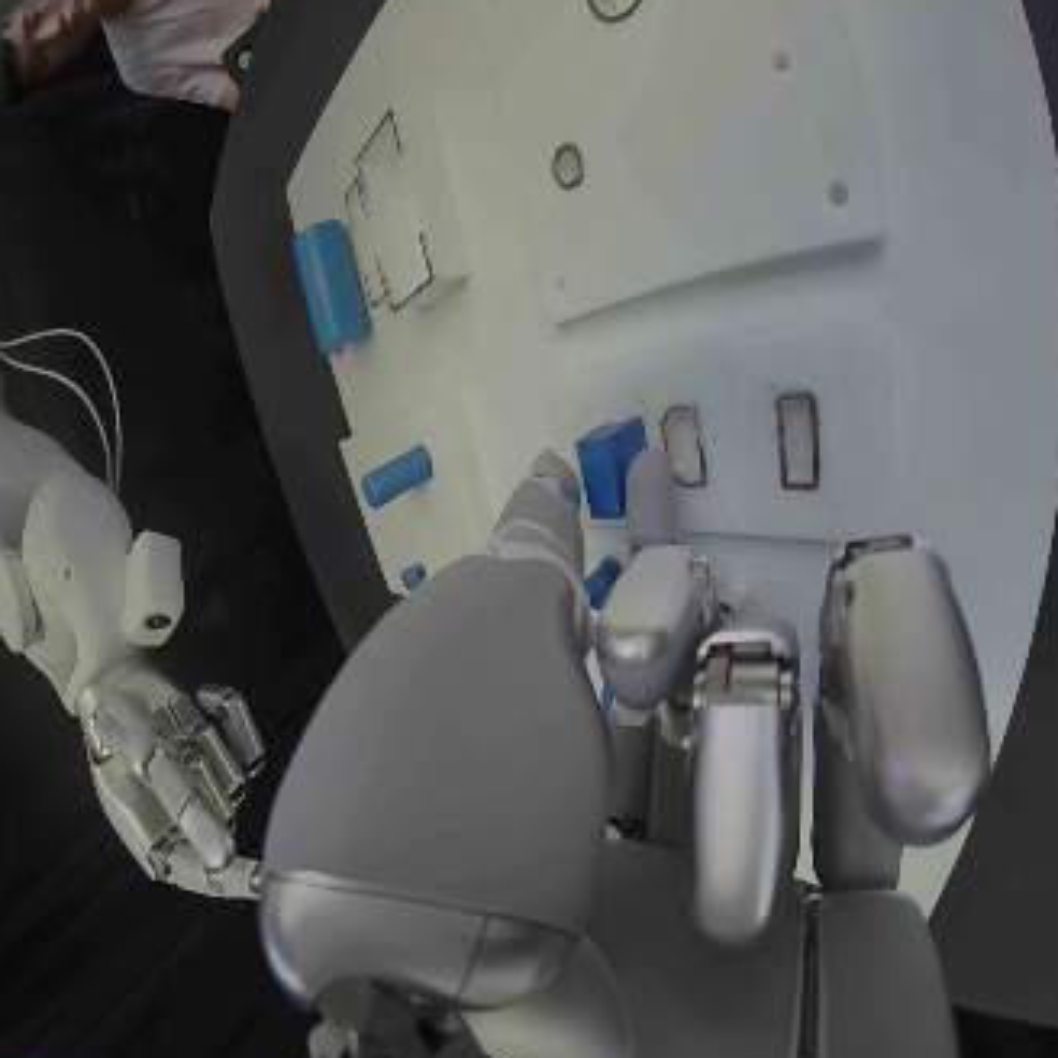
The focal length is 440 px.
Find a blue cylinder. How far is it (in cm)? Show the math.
Position in the image: (324, 259)
Edge pixels: (316, 226), (346, 345)
Size in the image = √((346 − 316)² + (345 − 226)²) = 123 px
Physical size ≈ 5.7 cm
Depth = focal length × physical size ÷ size in the image = 440 × 5.7 ÷ 123 = 20.4 cm
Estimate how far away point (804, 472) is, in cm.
11.6
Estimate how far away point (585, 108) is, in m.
0.11
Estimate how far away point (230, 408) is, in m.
0.50
